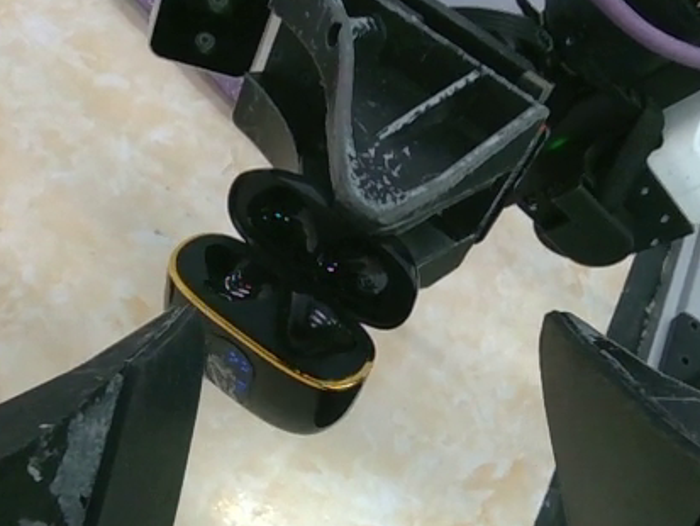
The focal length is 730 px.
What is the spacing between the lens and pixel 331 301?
0.170m

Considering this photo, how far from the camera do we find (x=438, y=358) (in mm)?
504

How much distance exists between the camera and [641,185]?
313mm

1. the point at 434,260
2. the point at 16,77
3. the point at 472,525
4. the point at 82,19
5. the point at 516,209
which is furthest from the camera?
the point at 516,209

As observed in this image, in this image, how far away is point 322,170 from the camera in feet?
0.737

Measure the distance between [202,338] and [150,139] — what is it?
0.390 m

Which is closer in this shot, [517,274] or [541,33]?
[541,33]

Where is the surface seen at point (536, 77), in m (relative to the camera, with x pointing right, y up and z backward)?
(0.058, 0.058, -0.224)

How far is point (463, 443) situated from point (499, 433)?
0.097 feet

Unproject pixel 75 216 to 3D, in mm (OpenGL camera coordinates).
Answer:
(-174, 30, -467)

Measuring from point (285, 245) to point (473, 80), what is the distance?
79 millimetres

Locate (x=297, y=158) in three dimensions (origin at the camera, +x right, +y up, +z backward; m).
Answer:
(-0.016, 0.033, -0.230)

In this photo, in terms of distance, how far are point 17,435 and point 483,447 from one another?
425mm

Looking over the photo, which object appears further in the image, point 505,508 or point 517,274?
point 517,274

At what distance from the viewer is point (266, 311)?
0.165 m

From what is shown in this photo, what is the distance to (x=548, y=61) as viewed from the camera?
289mm

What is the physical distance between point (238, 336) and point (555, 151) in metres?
0.205

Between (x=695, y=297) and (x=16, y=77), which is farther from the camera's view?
(x=695, y=297)

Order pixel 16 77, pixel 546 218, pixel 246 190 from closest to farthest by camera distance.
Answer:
pixel 246 190 → pixel 546 218 → pixel 16 77

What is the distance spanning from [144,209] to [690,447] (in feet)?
1.450

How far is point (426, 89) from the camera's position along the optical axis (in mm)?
221

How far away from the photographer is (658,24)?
262mm

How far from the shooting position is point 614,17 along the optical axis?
255mm
